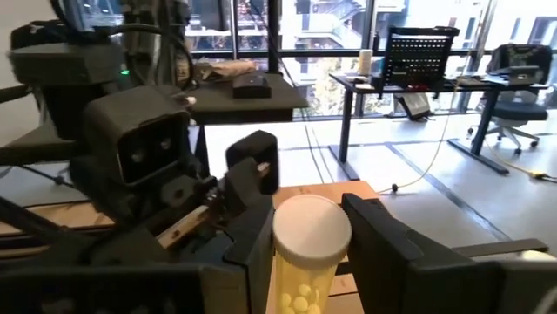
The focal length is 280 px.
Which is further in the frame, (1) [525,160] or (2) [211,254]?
(1) [525,160]

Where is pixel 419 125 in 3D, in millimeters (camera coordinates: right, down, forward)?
(1727, -406, 3572)

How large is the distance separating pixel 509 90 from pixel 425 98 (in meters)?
1.308

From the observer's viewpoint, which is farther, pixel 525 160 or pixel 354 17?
pixel 354 17

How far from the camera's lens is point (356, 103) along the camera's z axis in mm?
3610

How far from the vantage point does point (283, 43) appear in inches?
132.16

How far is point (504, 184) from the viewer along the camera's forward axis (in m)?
2.312

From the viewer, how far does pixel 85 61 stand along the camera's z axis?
0.175 meters

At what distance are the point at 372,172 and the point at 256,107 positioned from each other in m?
1.912

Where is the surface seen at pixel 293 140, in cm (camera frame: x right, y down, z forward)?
(10.3, -17.7, 307.5)

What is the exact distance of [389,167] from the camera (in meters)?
2.566

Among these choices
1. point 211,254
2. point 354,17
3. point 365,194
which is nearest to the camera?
point 211,254

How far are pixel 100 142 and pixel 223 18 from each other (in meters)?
0.679

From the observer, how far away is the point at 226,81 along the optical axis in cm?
100.0

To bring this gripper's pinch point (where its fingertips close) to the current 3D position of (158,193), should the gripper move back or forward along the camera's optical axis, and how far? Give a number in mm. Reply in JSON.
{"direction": "forward", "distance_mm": 68}

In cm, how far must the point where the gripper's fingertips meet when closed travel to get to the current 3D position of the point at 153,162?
10.9

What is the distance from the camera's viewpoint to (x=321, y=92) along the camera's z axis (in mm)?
3582

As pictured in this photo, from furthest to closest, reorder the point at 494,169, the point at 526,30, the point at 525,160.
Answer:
the point at 526,30 → the point at 525,160 → the point at 494,169

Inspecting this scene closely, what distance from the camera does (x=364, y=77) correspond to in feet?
7.365

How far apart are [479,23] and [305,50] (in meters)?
2.243

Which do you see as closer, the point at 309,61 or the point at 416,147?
the point at 416,147

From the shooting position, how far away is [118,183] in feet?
0.537

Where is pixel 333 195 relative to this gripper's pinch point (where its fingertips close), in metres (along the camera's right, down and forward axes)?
(0.098, 0.066, 0.507)

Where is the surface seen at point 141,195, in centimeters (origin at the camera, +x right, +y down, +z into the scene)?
(-8.7, 2.4, 17.1)

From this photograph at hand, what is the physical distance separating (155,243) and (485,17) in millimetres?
4531

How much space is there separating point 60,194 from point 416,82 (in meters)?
2.796

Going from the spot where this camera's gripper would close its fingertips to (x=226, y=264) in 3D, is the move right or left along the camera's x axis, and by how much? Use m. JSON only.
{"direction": "left", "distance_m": 0.022}
